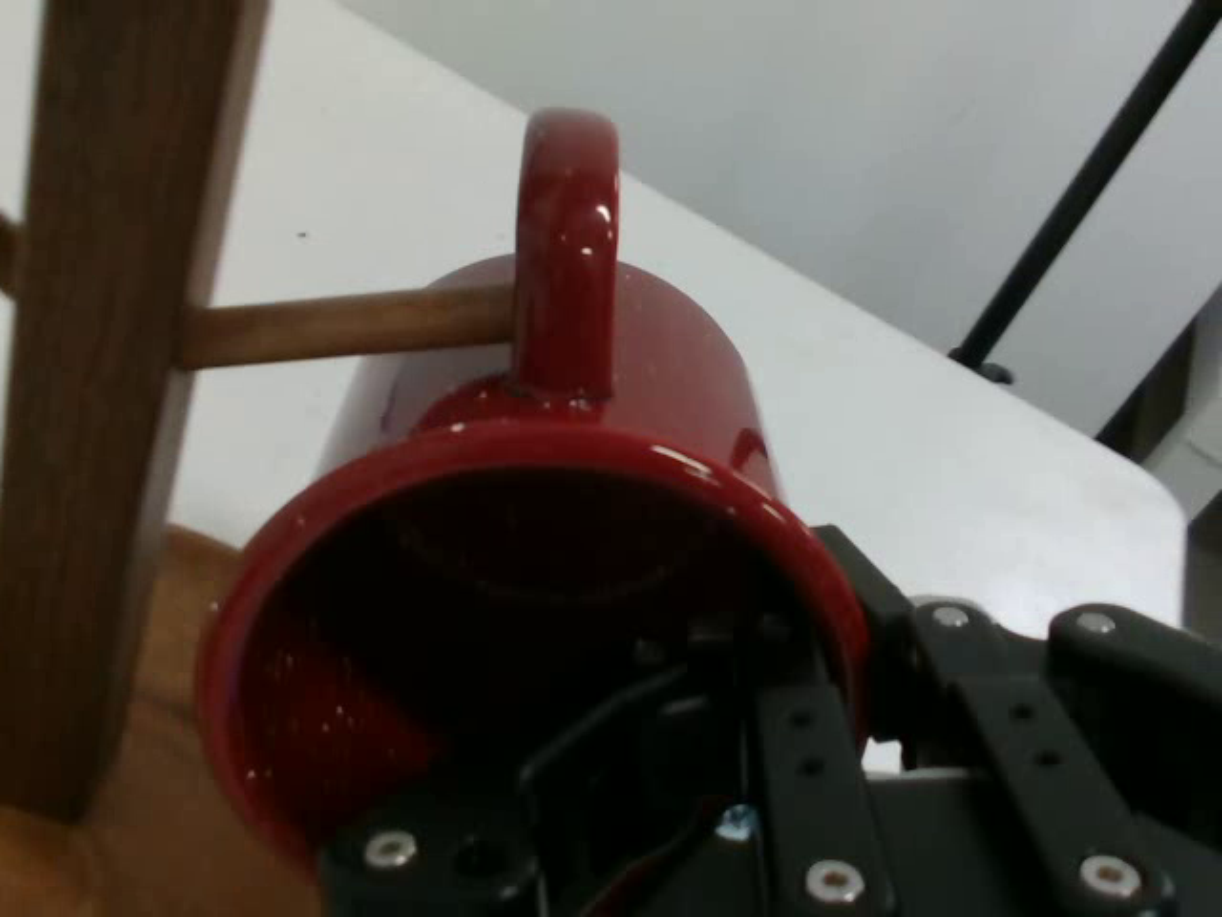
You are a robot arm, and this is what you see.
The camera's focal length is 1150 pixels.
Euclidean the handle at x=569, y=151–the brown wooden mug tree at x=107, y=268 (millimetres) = 66
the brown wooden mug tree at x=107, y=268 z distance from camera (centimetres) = 16
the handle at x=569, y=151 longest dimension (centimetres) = 4
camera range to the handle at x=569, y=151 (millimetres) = 139
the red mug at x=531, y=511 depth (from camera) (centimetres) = 22
